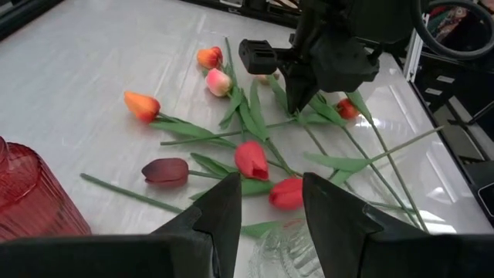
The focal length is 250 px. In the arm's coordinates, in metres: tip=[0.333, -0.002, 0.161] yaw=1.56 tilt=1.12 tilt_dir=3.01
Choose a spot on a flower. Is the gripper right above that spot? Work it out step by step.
Flower: at (251, 162)
Spot straight below the gripper: below the picture
Error right in the picture ≈ 0.020 m
Error up in the picture ≈ 0.112 m
Picture right, in the arm's axes = (cos(yaw), sin(yaw)) = (cos(1.56), sin(1.56)) = (0.011, 1.000)
Picture up, in the arm's axes = (-sin(yaw), cos(yaw)) = (-1.000, 0.011)
Move = error right * picture right + error up * picture up = 0.020 * (0.011, 1.000) + 0.112 * (-1.000, 0.011) = (-0.112, 0.021) m
Target = tip + move = (0.333, -0.002) + (-0.112, 0.021) = (0.221, 0.019) m
Length of the move = sqrt((-0.112)^2 + 0.021^2) = 0.114 m
Lined up (within 0.02 m)? 0.114 >= 0.02, so no
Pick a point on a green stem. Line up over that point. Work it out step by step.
Green stem: at (194, 173)
Spot straight below the gripper: below the picture
Error right in the picture ≈ -0.040 m
Error up in the picture ≈ 0.109 m
Picture right, in the arm's axes = (cos(yaw), sin(yaw)) = (cos(1.56), sin(1.56)) = (0.011, 1.000)
Picture up, in the arm's axes = (-sin(yaw), cos(yaw)) = (-1.000, 0.011)
Move = error right * picture right + error up * picture up = -0.040 * (0.011, 1.000) + 0.109 * (-1.000, 0.011) = (-0.109, -0.039) m
Target = tip + move = (0.333, -0.002) + (-0.109, -0.039) = (0.224, -0.041) m
Length of the move = sqrt((-0.109)^2 + (-0.039)^2) = 0.116 m
Already lined up (within 0.02 m)? 0.116 >= 0.02, so no
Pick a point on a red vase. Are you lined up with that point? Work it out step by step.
Red vase: at (40, 213)
Spot straight below the gripper: below the picture
Error right in the picture ≈ -0.123 m
Error up in the picture ≈ 0.010 m
Picture right, in the arm's axes = (cos(yaw), sin(yaw)) = (cos(1.56), sin(1.56)) = (0.011, 1.000)
Picture up, in the arm's axes = (-sin(yaw), cos(yaw)) = (-1.000, 0.011)
Move = error right * picture right + error up * picture up = -0.123 * (0.011, 1.000) + 0.010 * (-1.000, 0.011) = (-0.011, -0.123) m
Target = tip + move = (0.333, -0.002) + (-0.011, -0.123) = (0.322, -0.125) m
Length of the move = sqrt((-0.011)^2 + (-0.123)^2) = 0.123 m
Lined up (within 0.02 m)? 0.123 >= 0.02, so no
